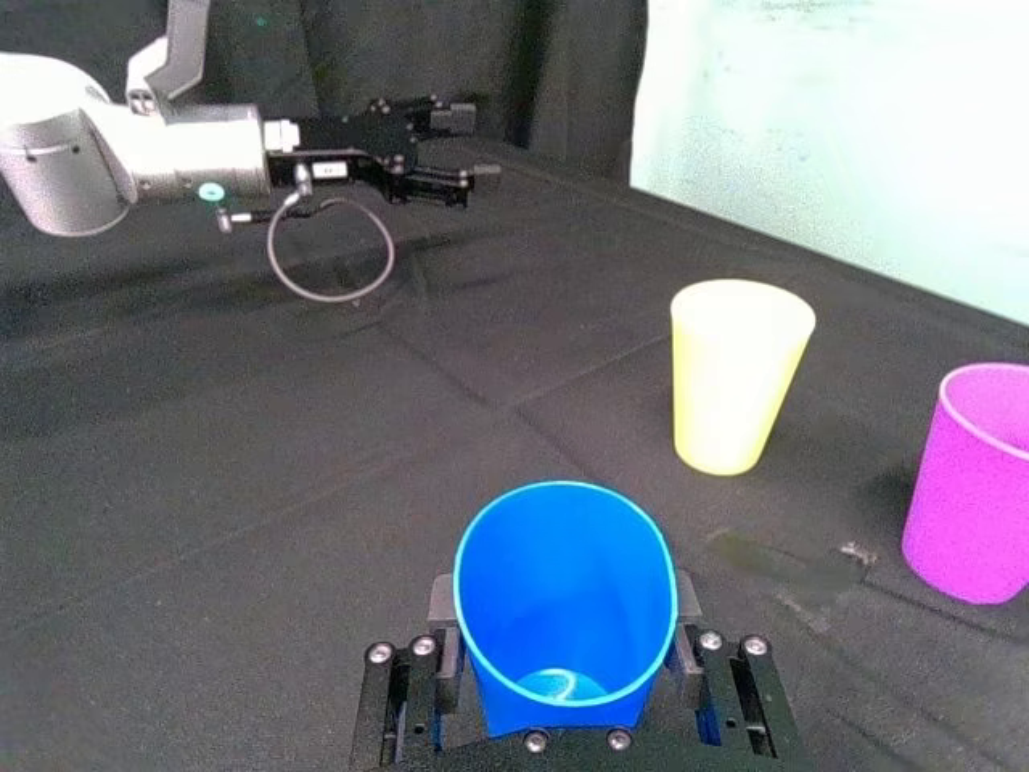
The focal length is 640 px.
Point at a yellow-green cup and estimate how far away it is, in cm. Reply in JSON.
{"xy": [751, 362], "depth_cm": 26.9}
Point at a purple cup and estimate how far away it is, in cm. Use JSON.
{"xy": [967, 531], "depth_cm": 23.6}
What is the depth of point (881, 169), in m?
0.720
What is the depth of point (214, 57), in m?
0.734
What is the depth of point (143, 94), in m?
0.349
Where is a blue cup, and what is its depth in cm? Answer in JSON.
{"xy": [566, 602], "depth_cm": 19.4}
